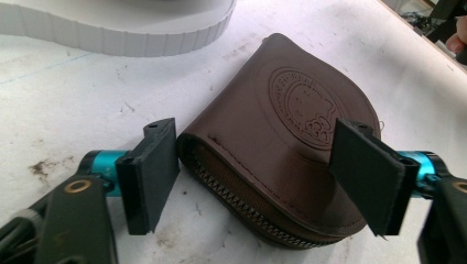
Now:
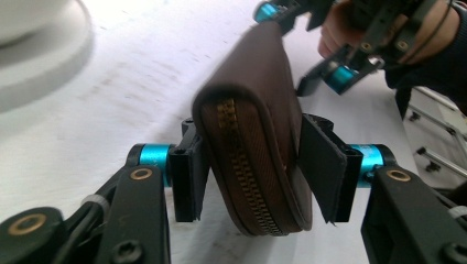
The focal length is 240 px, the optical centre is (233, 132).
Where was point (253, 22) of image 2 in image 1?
[359, 20]
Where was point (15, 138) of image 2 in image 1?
[182, 79]
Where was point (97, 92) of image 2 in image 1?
[236, 56]
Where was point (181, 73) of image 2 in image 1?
hidden
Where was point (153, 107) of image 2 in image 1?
hidden
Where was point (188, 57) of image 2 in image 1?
[305, 41]
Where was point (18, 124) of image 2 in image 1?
[182, 68]
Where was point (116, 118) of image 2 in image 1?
hidden
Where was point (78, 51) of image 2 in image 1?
[227, 14]
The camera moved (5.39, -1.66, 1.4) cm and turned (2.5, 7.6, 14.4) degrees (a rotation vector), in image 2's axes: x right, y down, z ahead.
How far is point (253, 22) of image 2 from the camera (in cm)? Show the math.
Match in image 1: (359, 20)
Lens distortion: small
Without the rotation = (359, 20) rotated by (-2.5, -7.6, -14.4) degrees = (291, 16)
Parallax in x = 291 - 253 = 38 px
Pixels from centre = 291 - 233 = 58 px
Depth = (focal length * move right - pixels from centre * move ahead) / parallax = (240 * 5.39 - 58 * 1.4) / 38 = (1293.6 - 81.2) / 38 = 1212.4 / 38 = 31.9 cm
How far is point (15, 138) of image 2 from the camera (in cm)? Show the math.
Match in image 1: (182, 79)
Lens distortion: small
Without the rotation = (182, 79) rotated by (-2.5, -7.6, -14.4) degrees = (138, 107)
Parallax in x = 138 - 15 = 123 px
Pixels from centre = 138 - 233 = -95 px
Depth = (focal length * move right - pixels from centre * move ahead) / parallax = (240 * 5.39 - (-95) * 1.4) / 123 = (1293.6 - (-133)) / 123 = 1426.6 / 123 = 11.6 cm
